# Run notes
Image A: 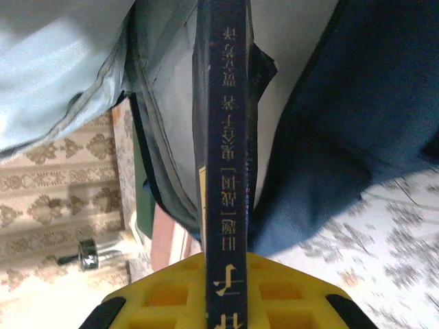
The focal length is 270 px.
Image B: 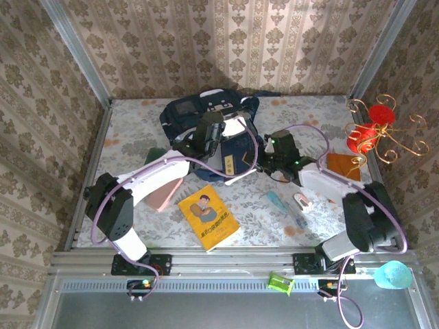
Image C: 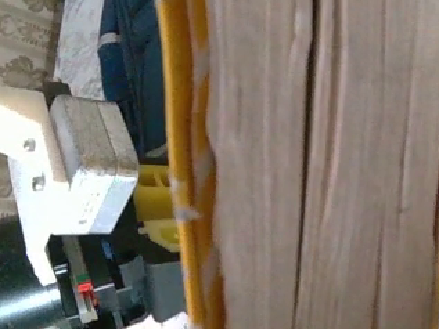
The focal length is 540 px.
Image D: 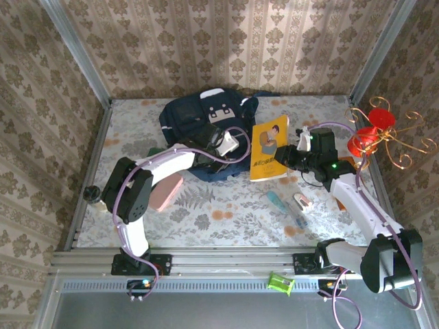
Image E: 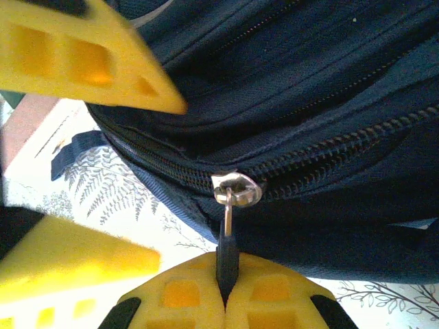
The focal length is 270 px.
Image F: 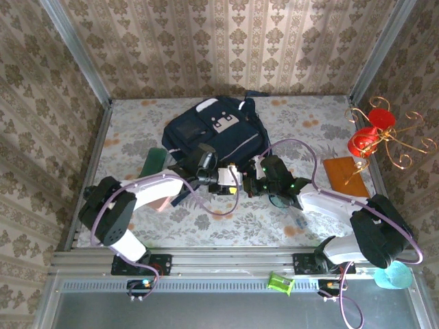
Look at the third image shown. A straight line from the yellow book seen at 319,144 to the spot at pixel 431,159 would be 1.0 centimeters long.
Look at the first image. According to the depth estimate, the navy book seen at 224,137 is 5.8 centimeters from the camera.
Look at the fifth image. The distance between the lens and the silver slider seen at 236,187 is 8.3 centimeters.
